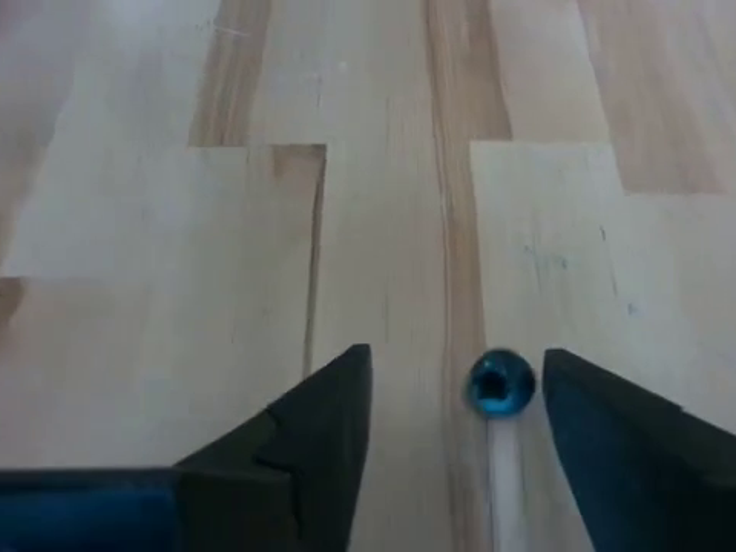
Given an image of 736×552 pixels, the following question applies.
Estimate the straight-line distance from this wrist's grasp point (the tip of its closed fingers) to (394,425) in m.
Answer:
0.022

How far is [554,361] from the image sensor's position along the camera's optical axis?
0.314ft

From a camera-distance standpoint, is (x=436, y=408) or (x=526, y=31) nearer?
(x=436, y=408)

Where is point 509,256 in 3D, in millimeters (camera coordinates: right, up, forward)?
(39, 5, 132)

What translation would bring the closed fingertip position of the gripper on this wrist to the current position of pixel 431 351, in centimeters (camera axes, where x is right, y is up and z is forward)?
(-0.4, 0.1, 1.5)

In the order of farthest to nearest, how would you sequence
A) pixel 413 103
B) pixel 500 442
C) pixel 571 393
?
1. pixel 413 103
2. pixel 500 442
3. pixel 571 393

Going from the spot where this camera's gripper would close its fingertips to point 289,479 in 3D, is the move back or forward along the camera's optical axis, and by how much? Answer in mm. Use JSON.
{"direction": "back", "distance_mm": 51}

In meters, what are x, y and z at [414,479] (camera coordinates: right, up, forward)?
(0.011, -0.045, 0.110)

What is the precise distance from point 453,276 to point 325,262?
34 millimetres

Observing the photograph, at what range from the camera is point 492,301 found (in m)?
0.127

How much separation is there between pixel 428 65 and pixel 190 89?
0.079 metres

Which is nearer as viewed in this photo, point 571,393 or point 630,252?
point 571,393

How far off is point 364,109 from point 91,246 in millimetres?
89

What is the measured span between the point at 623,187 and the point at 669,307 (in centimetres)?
3.8

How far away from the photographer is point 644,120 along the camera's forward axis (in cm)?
14.9

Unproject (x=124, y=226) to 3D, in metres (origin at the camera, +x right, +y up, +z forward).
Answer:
(-0.068, 0.014, 0.147)

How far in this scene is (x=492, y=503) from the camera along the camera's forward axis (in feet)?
0.348

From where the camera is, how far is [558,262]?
0.426 feet

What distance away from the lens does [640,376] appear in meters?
0.115

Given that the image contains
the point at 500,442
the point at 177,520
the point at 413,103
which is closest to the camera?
the point at 177,520

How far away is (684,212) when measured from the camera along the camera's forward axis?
133mm

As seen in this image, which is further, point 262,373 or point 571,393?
point 262,373

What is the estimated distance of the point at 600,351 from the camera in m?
0.118

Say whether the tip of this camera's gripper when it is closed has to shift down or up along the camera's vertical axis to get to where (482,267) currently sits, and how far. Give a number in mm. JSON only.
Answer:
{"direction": "up", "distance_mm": 22}

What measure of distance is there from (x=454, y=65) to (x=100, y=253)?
12.3 cm

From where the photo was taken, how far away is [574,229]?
0.439ft

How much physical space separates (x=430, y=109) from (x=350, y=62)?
34 mm
